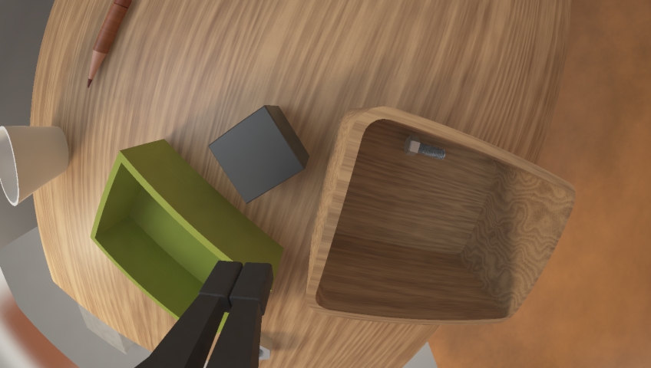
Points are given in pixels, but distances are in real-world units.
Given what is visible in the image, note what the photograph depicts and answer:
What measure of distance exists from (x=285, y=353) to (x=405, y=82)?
0.30 metres

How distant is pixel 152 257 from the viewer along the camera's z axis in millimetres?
183

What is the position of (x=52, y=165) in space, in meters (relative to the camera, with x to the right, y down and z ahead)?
(-0.287, -0.020, 0.150)

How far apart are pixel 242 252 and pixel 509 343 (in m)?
0.48

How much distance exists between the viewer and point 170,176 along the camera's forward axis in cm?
15.1

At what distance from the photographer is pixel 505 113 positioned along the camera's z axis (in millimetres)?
166

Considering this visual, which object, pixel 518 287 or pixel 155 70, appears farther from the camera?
pixel 155 70

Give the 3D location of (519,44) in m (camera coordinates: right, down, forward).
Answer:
(0.168, -0.121, 0.148)

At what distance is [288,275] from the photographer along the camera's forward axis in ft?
0.68

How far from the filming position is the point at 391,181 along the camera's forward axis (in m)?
0.18

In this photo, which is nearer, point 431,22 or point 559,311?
point 431,22

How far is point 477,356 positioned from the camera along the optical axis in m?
0.35

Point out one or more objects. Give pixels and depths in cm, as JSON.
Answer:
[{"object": "bolt", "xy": [416, 147], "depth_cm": 16.1}, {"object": "cup", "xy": [49, 159], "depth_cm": 14.4}, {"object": "bin", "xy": [161, 238], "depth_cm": 19.7}, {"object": "block", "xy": [260, 152], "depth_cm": 13.5}, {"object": "marker", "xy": [107, 34], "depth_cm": 13.2}]

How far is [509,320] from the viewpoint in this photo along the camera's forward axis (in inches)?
12.89

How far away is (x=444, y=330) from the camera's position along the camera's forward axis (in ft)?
1.59

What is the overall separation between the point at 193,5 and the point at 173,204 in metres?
0.15

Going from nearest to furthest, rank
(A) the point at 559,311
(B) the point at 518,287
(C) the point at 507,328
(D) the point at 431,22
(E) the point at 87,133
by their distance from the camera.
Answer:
(B) the point at 518,287, (D) the point at 431,22, (E) the point at 87,133, (A) the point at 559,311, (C) the point at 507,328

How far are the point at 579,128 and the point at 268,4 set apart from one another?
530 millimetres
